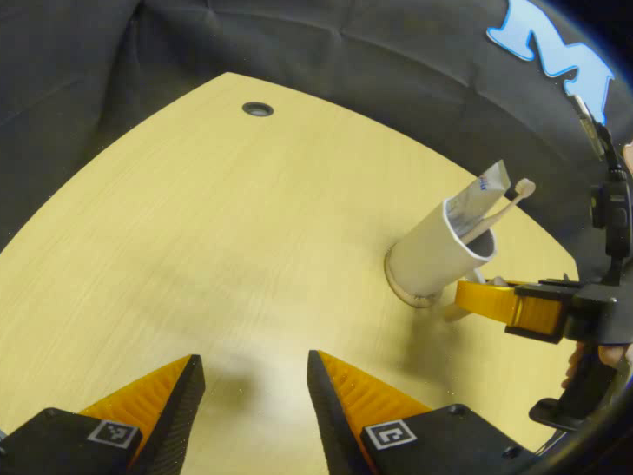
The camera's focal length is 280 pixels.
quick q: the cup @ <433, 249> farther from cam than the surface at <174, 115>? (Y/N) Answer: N
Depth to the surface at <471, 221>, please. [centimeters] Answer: 25.1 cm
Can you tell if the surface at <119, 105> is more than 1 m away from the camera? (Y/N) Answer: N
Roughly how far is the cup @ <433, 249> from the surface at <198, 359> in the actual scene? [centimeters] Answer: 24.2 cm
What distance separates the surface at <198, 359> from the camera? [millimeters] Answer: 121 mm
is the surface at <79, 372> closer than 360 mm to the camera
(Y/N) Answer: Y
